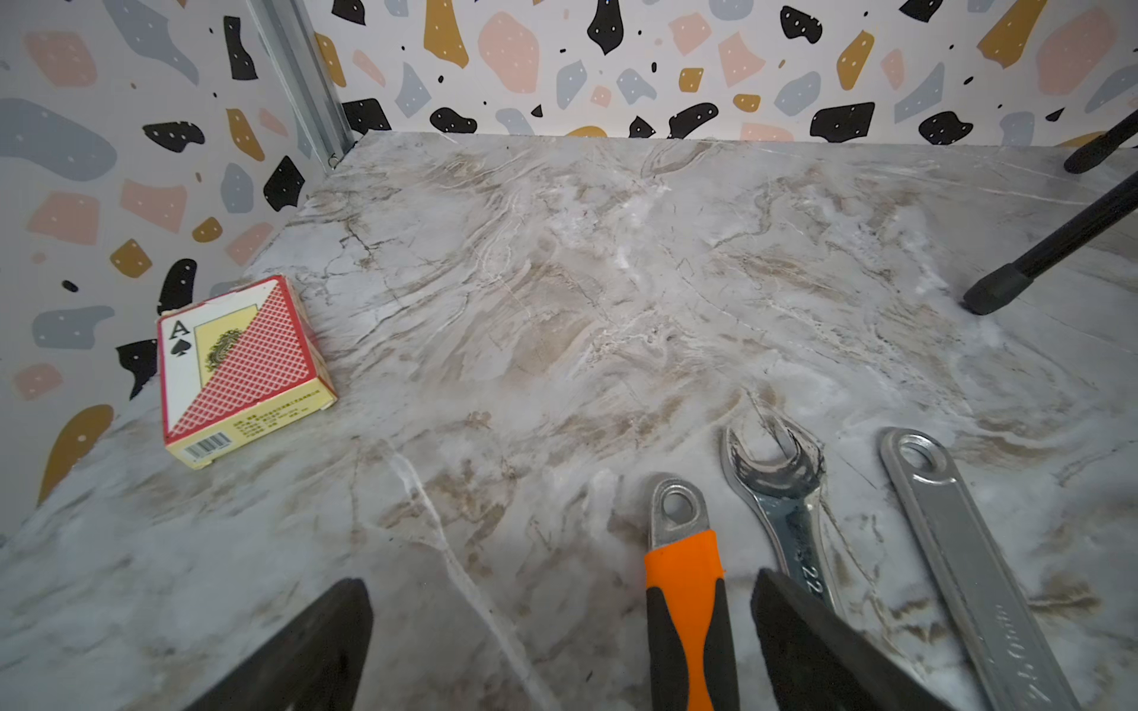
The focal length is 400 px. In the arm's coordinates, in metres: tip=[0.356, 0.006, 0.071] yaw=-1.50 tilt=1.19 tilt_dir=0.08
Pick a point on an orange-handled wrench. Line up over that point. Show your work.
Orange-handled wrench: pixel (684, 578)
Spot straight below the gripper: (565, 643)
Gap right in the picture ~ 0.042 m
Gap up in the picture ~ 0.016 m
Picture right, in the arm's axes = (cos(yaw), sin(yaw)) = (cos(-1.50), sin(-1.50)) = (0.071, -0.997)
Picture up, in the arm's axes = (-sin(yaw), cos(yaw)) = (0.997, 0.071)
Move = gap right * picture right + gap up * picture up = 0.042 * (0.071, -0.997) + 0.016 * (0.997, 0.071) = (0.019, -0.041) m
Goal = tip + move = (0.356, 0.006) + (0.019, -0.041) = (0.375, -0.035) m
Length of the move = sqrt(0.019**2 + (-0.041)**2) = 0.045 m
Lined up to begin with (within 0.02 m)? 0.045 >= 0.02, so no
